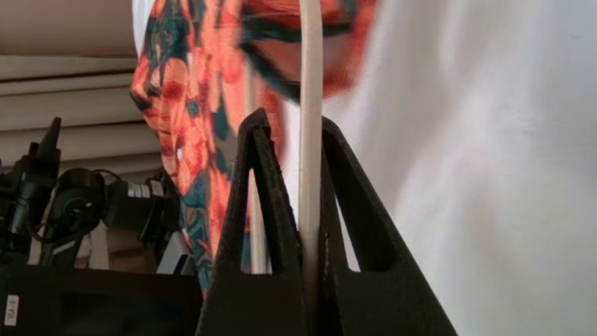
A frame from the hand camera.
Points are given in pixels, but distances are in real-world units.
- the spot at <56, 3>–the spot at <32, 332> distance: 1.40 metres
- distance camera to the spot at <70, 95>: 1.61 metres
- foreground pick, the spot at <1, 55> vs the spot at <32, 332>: the spot at <32, 332>
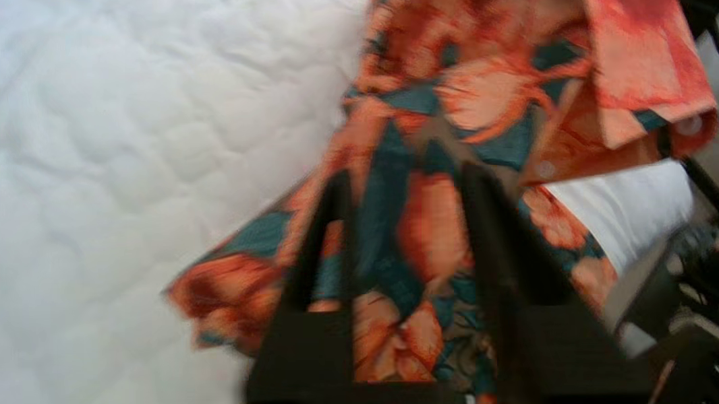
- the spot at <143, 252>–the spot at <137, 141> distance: 0.12 metres
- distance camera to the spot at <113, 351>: 0.41 metres
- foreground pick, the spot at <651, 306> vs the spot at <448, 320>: the spot at <448, 320>
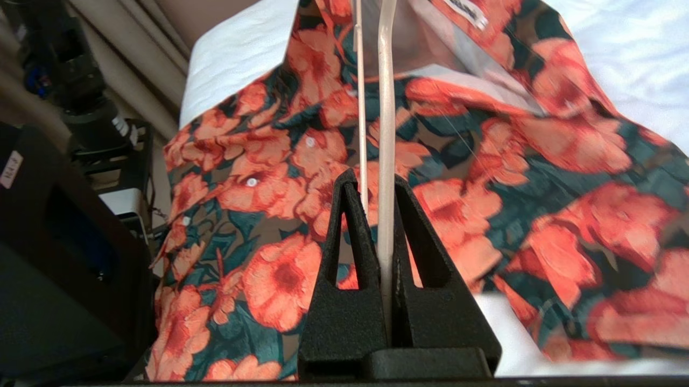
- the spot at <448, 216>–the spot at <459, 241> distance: 0.03 metres
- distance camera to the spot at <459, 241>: 0.31 metres
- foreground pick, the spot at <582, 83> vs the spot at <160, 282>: the spot at <582, 83>
